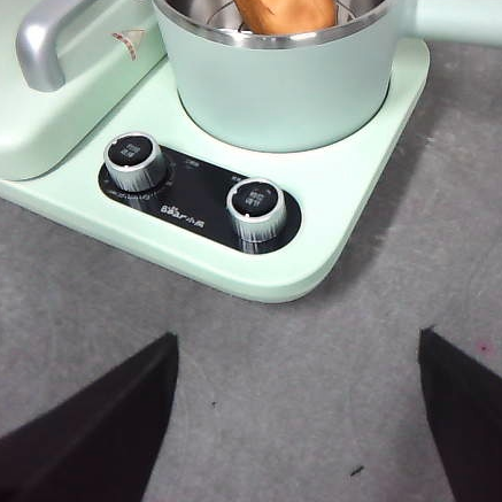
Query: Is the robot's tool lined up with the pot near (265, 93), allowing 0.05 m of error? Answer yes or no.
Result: yes
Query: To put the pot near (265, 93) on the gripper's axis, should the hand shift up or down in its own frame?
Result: up
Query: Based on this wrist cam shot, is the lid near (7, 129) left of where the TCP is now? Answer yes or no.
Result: yes
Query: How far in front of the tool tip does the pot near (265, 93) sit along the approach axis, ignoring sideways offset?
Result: 203 mm
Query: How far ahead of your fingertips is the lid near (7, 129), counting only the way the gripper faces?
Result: 204 mm
